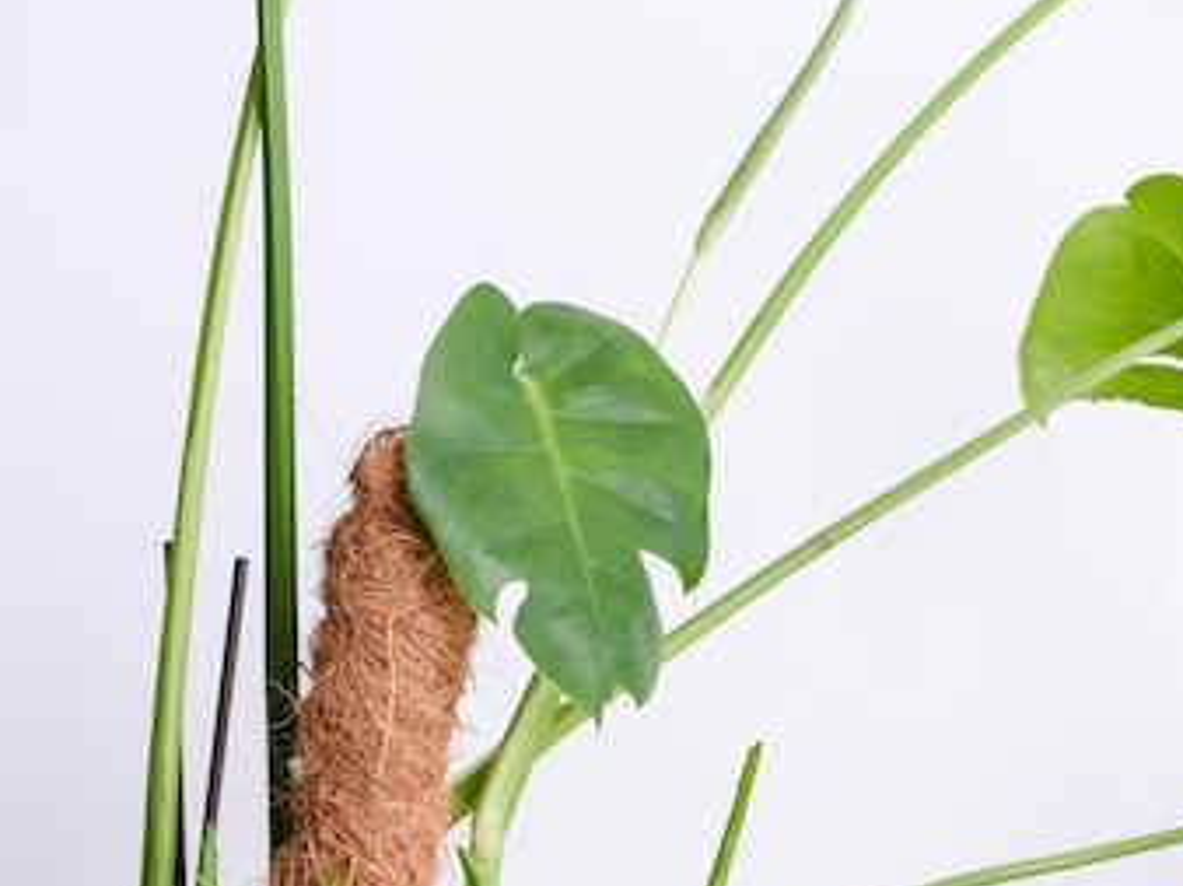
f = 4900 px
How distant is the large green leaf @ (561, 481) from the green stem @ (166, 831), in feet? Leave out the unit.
0.6
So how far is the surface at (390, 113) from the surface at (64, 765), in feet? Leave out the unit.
1.0
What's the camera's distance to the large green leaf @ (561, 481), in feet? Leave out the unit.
4.9
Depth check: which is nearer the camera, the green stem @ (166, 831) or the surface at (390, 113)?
green stem @ (166, 831)
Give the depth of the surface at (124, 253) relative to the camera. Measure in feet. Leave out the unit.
6.2
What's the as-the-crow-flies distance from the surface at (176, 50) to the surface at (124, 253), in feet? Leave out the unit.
0.3
